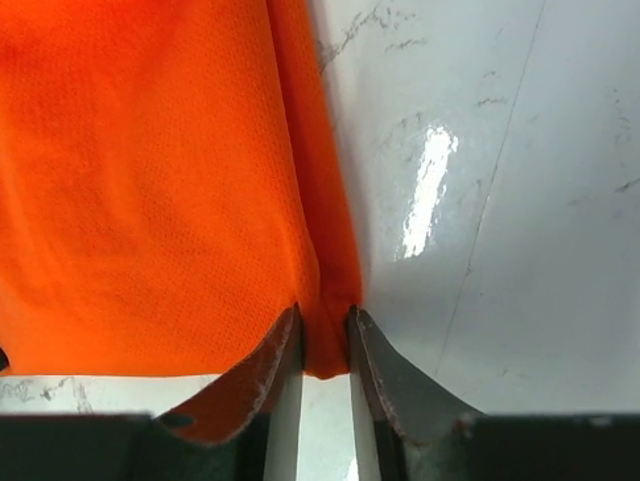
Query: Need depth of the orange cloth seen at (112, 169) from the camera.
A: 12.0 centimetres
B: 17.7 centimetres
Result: B
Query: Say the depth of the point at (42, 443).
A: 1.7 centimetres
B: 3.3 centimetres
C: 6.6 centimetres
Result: B
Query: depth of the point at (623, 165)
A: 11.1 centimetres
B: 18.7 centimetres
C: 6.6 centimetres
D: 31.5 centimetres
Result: A
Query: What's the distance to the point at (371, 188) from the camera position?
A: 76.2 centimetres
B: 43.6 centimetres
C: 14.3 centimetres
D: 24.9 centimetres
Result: C
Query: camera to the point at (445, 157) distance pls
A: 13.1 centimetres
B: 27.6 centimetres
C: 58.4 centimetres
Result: A
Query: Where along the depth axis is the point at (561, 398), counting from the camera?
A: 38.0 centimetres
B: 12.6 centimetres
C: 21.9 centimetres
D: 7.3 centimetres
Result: B
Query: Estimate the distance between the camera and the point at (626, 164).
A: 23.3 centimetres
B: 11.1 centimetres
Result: B
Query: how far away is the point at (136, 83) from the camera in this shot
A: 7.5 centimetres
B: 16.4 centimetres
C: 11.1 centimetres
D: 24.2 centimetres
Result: B
